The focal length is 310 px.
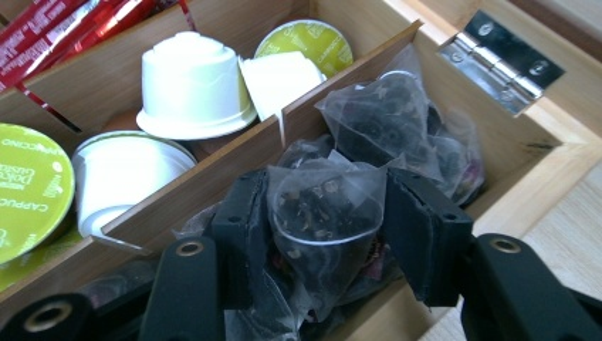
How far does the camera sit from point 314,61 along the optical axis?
0.473ft

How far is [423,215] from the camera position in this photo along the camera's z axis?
7.1 cm

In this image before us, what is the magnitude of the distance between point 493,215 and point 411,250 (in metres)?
0.037

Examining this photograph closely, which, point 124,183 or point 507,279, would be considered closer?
point 507,279

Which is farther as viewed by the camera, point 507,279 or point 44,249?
point 44,249

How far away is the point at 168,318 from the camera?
4.8 cm

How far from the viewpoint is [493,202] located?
0.100m

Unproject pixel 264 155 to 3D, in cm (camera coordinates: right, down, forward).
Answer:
(-1.4, -0.6, 11.7)

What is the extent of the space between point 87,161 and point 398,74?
0.400ft

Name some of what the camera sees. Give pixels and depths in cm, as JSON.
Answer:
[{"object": "metal hinge", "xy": [500, 57], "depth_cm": 11.7}]

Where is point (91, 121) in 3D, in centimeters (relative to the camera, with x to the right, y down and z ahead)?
(-9.6, -2.2, 14.1)

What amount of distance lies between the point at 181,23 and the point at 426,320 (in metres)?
0.142

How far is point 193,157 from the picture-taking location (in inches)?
5.48

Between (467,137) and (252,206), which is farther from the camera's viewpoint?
(467,137)

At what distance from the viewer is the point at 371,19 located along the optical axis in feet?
0.459

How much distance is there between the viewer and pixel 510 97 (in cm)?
11.3

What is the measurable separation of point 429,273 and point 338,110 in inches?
2.34

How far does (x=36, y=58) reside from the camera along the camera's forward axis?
135mm
